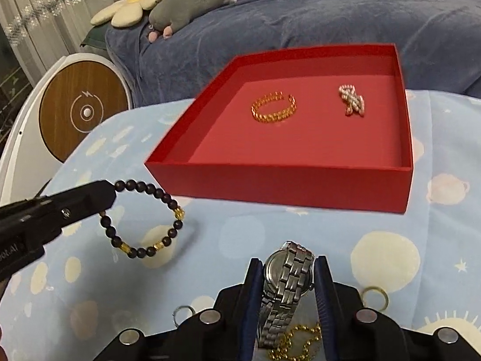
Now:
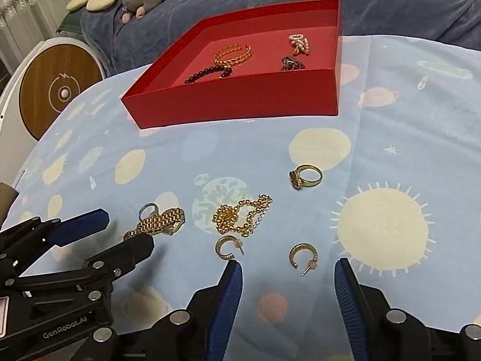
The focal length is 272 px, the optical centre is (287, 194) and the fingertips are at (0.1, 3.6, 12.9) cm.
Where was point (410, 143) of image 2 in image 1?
[480, 256]
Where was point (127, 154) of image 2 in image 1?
[154, 228]
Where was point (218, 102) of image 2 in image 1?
[264, 186]
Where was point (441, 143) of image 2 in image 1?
out of view
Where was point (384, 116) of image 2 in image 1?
[455, 219]
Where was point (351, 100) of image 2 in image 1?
[418, 193]
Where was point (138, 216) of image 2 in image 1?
[172, 318]
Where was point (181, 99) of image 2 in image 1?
[218, 176]
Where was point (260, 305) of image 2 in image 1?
out of view
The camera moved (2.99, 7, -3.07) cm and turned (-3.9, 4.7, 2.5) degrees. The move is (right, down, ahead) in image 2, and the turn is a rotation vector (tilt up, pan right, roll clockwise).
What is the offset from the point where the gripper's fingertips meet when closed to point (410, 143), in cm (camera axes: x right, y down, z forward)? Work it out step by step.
Match in image 1: (480, 256)
Lens distortion: too large to triangulate
Estimated depth: about 20.2 cm
Right of the camera: about 10.0 cm
Down from the camera: about -4.2 cm
From the fingertips = (right, down, depth) - fingertips = (10.0, -4.2, 20.2) - (0.1, 3.6, 12.9) = (9.9, -7.8, 7.3) cm
Between the fingers? no
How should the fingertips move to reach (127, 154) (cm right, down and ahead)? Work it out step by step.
Match in image 1: (154, 228)
Lens distortion: too large to triangulate
Estimated depth: about 27.2 cm
Right of the camera: about -18.4 cm
Down from the camera: about -4.7 cm
From the fingertips = (right, down, depth) - fingertips = (-18.4, -4.7, 27.2) - (0.1, 3.6, 12.9) = (-18.5, -8.3, 14.3) cm
Between the fingers? no
